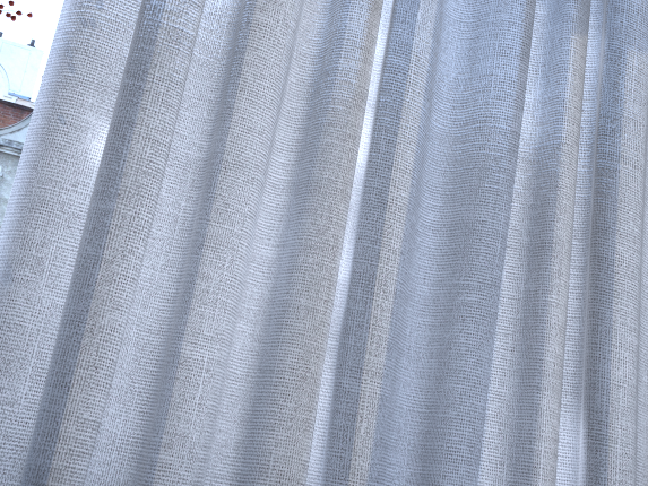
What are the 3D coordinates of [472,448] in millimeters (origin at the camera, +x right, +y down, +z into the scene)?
(185, 256, 1235)

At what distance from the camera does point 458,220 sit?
1.34 m

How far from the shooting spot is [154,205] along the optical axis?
1.21 m

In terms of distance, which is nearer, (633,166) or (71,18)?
(71,18)

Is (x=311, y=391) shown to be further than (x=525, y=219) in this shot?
No

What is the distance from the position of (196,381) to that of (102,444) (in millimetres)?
128

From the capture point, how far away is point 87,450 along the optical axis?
1.12 m

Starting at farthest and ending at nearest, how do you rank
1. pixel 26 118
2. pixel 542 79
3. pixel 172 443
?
pixel 26 118 > pixel 542 79 > pixel 172 443

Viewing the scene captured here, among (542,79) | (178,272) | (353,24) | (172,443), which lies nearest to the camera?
(172,443)

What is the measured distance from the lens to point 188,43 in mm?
1260

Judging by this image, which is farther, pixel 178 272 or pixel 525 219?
pixel 525 219

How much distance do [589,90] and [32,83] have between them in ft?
2.85

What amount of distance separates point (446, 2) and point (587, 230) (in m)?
0.38

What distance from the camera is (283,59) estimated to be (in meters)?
1.31

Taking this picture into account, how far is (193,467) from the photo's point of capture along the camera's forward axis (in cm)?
116

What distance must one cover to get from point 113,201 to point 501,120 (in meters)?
0.53

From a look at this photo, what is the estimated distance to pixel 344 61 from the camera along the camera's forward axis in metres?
1.32

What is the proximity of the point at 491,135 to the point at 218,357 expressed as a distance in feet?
1.57

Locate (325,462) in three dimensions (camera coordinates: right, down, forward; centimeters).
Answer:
(0, 26, 120)

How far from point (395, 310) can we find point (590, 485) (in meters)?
0.34

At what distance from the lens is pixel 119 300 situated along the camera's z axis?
1164mm

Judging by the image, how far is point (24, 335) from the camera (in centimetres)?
116

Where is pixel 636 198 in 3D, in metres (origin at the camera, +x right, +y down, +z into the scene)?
(0.44, -0.06, 1.40)
